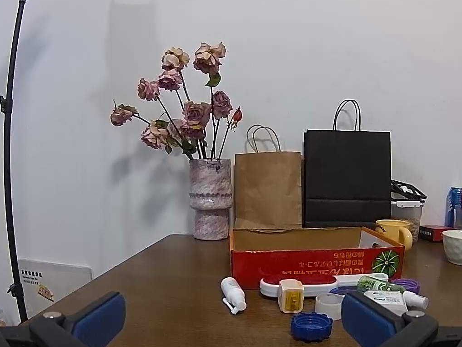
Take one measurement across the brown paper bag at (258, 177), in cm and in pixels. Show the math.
Physical size ≈ 20.7 cm
Endpoints: (233, 177), (301, 177)
Size in the image = 301 − 233 = 68 px
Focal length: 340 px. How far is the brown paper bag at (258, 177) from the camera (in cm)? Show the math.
Depth = focal length × physical size ÷ size in the image = 340 × 20.7 ÷ 68 = 103.5 cm
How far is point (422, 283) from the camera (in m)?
0.57
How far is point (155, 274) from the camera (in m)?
0.67
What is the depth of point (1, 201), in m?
1.25
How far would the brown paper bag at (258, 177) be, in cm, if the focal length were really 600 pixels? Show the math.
Depth = focal length × physical size ÷ size in the image = 600 × 20.7 ÷ 68 = 182.6 cm
